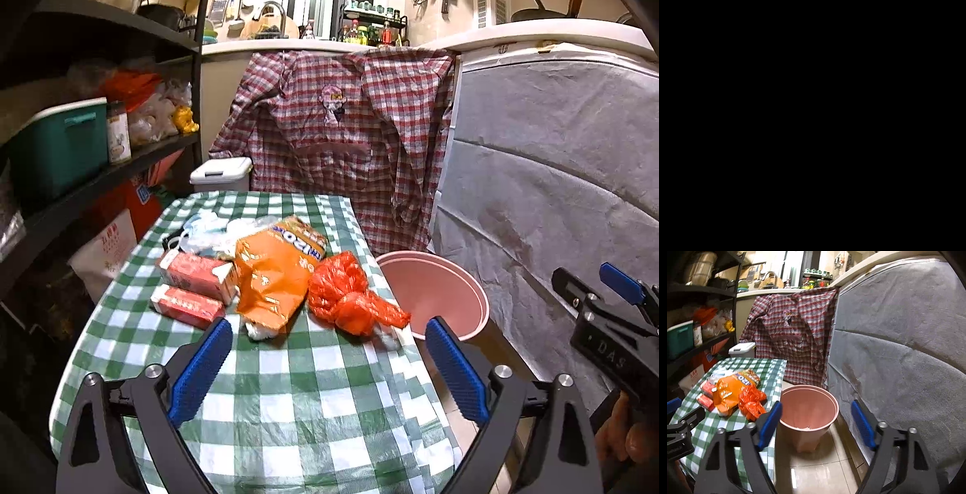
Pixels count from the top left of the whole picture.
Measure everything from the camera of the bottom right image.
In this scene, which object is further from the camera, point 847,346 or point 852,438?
point 852,438

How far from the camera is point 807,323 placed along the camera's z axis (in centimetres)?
66.2

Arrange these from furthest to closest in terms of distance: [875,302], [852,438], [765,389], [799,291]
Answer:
[799,291]
[852,438]
[765,389]
[875,302]

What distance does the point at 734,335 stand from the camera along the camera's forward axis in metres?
0.828

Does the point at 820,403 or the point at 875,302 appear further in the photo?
the point at 820,403

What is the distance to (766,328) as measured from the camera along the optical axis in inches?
33.44

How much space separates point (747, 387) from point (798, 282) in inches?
64.18

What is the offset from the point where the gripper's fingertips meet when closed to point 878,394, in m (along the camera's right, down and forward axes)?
(0.156, 0.015, 0.126)

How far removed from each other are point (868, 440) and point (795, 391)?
1.525ft

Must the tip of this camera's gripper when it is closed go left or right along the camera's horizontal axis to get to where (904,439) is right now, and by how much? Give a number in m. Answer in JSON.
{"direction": "right", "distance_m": 0.063}

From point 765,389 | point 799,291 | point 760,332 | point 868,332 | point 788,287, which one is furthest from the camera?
point 788,287

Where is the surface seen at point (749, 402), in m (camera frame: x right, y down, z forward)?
(-0.186, 0.079, 0.274)

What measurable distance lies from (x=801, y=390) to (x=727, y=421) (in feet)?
1.130

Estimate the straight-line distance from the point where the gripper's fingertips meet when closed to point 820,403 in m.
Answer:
0.407

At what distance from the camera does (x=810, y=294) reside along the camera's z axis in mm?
631

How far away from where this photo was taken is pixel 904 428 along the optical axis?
15.7 cm

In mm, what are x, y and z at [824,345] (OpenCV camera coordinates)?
(48, -177, 696)

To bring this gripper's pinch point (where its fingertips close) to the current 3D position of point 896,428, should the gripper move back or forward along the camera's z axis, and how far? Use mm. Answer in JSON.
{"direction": "forward", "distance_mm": 49}

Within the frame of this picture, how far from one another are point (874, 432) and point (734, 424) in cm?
33.9

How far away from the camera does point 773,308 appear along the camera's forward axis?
2.609ft

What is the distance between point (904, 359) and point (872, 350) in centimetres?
11.7

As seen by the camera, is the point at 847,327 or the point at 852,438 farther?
the point at 852,438

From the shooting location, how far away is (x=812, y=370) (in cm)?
87.9

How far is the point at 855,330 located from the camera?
37.6 centimetres

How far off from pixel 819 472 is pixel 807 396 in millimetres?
379

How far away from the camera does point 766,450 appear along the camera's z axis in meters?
0.203

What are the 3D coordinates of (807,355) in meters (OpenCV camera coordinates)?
(-0.066, -0.134, 0.851)
